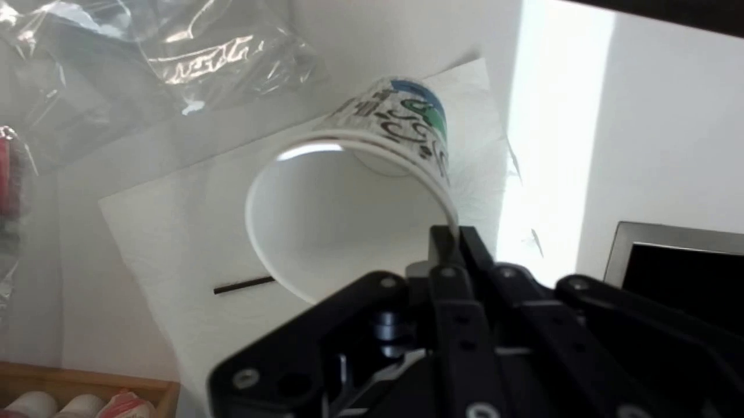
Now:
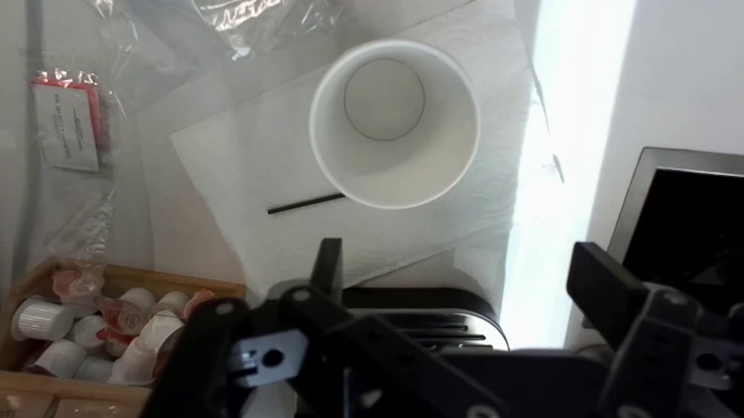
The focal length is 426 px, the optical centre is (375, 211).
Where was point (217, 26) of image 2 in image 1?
[168, 80]
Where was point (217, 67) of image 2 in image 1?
[163, 124]
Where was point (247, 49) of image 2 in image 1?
[201, 103]
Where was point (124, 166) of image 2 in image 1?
[34, 237]
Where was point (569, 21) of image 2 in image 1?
[543, 94]
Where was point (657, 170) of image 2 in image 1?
[633, 246]
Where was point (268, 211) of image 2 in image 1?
[214, 291]
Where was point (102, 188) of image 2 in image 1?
[4, 265]
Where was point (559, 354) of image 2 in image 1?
on the gripper
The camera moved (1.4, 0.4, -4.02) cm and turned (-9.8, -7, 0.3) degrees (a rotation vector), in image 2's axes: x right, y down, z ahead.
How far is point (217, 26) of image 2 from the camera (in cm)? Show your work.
In image 1: (168, 80)
Lens distortion: small
Corrected for the turn = (168, 80) rotated by (9.8, 7, -0.3) degrees = (217, 5)
Parallax in y = 5 - 26 = -21 px
Pixels from centre = 5 - 211 = -206 px
Depth = (focal length × move down - pixels from centre × move ahead) / parallax = (426 × 0.4 - (-206) × (-4.02)) / (-21) = (170.4 - 828.12) / (-21) = -657.72 / (-21) = 31.3 cm
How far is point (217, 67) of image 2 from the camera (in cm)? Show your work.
In image 1: (163, 124)
Lens distortion: small
Corrected for the turn = (163, 124) rotated by (9.8, 7, -0.3) degrees = (215, 52)
Parallax in y = 52 - 67 = -15 px
Pixels from centre = 52 - 211 = -159 px
Depth = (focal length × move down - pixels from centre × move ahead) / parallax = (426 × 0.4 - (-159) × (-4.02)) / (-15) = (170.4 - 639.18) / (-15) = -468.78 / (-15) = 31.3 cm
